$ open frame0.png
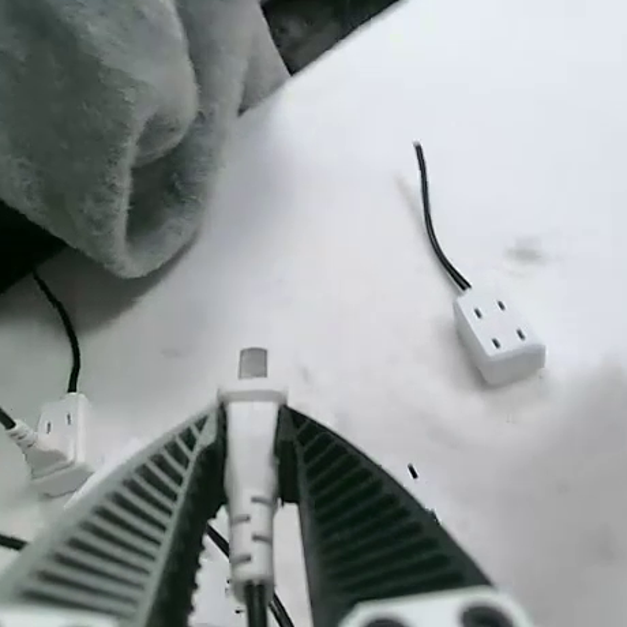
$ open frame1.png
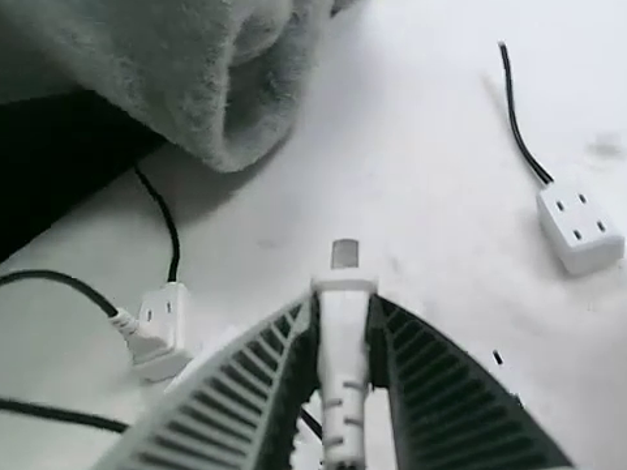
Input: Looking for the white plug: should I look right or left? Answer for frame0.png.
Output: right
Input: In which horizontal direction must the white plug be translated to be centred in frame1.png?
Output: left
